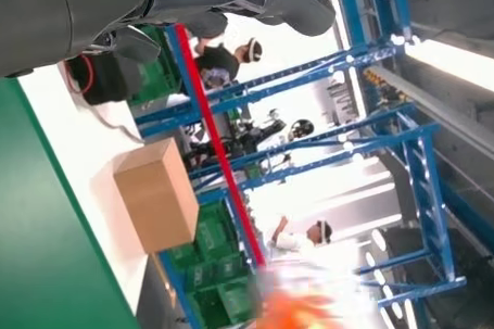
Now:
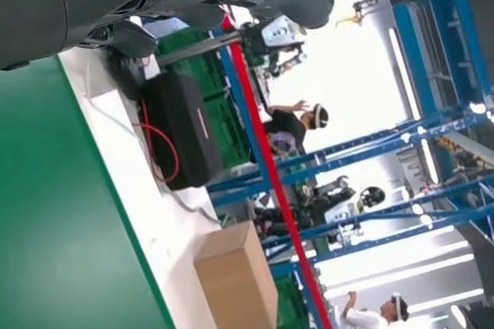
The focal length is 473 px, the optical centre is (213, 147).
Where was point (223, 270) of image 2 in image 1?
[142, 183]
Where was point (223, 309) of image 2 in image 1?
[143, 219]
